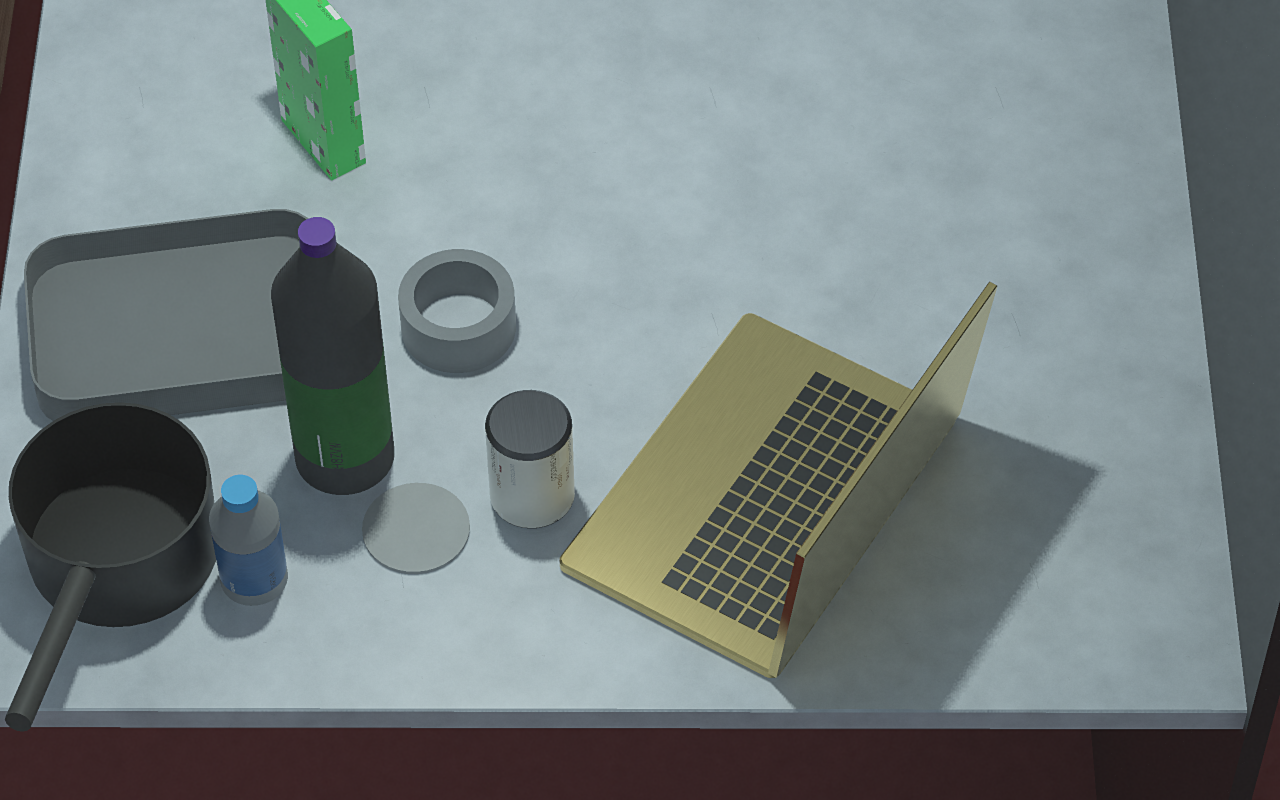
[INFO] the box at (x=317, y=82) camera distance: 10 feet
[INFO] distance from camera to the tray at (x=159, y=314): 10 feet
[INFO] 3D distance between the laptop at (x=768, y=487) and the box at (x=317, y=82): 2 feet
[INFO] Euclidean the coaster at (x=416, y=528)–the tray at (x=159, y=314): 1 foot
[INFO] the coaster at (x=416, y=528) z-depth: 10 feet
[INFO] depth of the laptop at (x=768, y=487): 10 feet
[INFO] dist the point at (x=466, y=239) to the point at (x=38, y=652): 2 feet
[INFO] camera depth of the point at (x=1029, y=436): 10 feet
